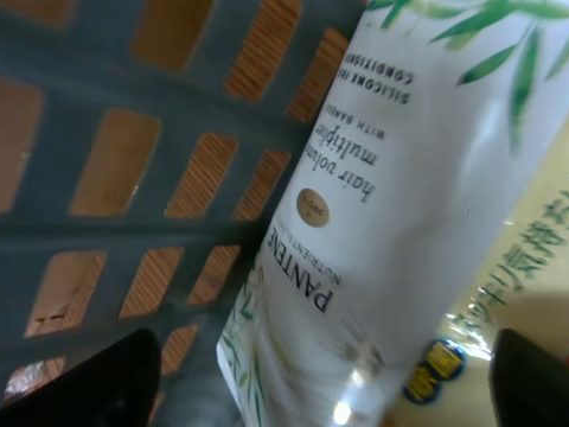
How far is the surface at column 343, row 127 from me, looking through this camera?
8.8 cm

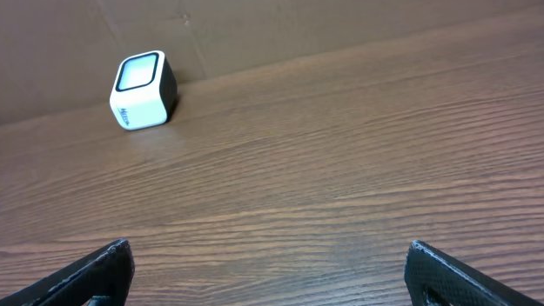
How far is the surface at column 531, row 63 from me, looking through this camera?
37.4 cm

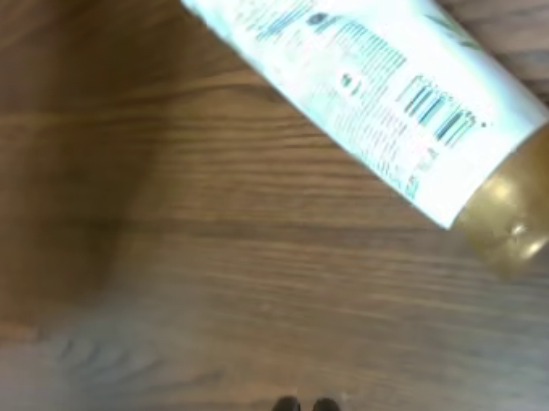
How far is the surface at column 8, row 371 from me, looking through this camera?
46.8 cm

